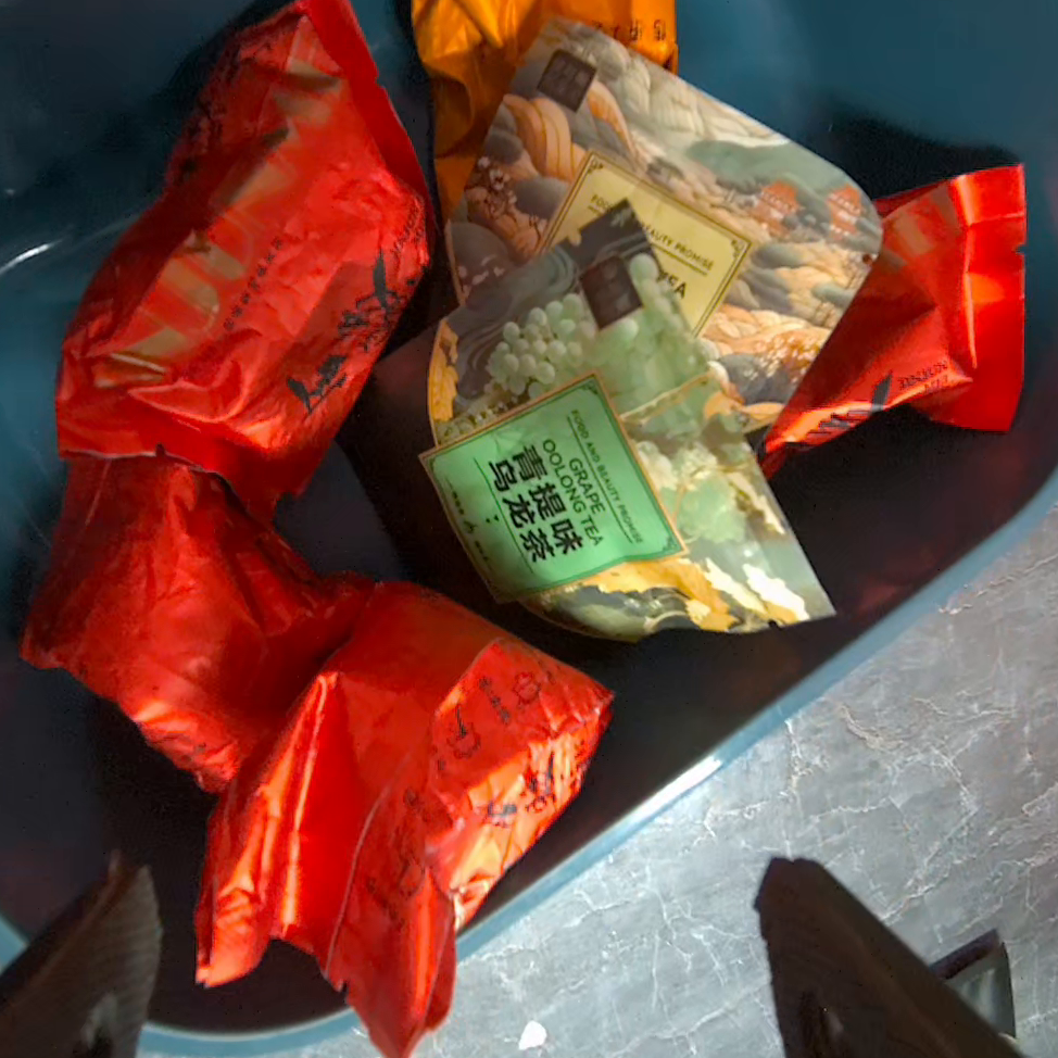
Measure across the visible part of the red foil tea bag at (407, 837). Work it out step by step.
Actual size ≈ 4.3 cm
Opposite edges: (266, 755), (491, 886)
Size in the image = sqrt((491 - 266)^2 + (886 - 755)^2) = 260 px
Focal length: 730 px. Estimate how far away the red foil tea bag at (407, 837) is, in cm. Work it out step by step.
Depth = focal length * actual size / size in the image = 730 * 4.3 / 260 = 12.1 cm
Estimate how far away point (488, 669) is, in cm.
13.2
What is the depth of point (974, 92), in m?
0.155
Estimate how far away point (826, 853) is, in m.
0.244
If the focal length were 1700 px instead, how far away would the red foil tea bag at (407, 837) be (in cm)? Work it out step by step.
Depth = focal length * actual size / size in the image = 1700 * 4.3 / 260 = 28.1 cm
